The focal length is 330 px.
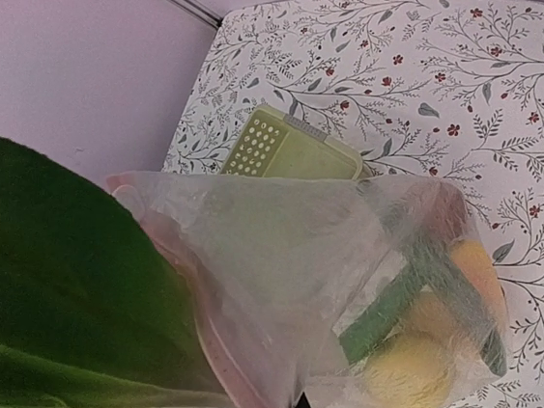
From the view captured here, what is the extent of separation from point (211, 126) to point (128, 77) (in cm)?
25.3

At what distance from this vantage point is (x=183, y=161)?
0.720 m

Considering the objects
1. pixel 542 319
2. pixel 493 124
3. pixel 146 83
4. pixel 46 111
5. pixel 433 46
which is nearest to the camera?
pixel 542 319

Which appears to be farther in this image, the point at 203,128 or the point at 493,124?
the point at 203,128

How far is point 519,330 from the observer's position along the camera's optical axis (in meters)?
0.271

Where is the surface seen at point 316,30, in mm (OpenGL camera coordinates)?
(80, 317, -541)

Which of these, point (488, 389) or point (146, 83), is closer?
point (488, 389)

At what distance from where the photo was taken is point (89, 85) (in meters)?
0.630

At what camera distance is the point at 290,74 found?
0.561 meters

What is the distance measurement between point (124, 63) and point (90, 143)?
203 mm

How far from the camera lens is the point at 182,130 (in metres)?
0.748

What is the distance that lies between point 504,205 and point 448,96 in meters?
0.159

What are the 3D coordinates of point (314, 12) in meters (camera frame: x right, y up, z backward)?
(0.080, 0.367, -0.554)

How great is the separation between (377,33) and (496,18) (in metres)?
0.190

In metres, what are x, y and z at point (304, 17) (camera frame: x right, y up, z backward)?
(0.063, 0.360, -0.566)

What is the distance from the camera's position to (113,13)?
61.2 centimetres

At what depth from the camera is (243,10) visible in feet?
2.298

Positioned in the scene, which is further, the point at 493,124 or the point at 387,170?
the point at 387,170

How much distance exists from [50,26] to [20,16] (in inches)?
2.92

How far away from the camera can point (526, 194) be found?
29.5 cm

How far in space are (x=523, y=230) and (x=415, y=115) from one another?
203 mm

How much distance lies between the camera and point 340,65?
493 millimetres

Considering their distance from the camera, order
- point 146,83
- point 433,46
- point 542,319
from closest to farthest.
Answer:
point 542,319
point 433,46
point 146,83
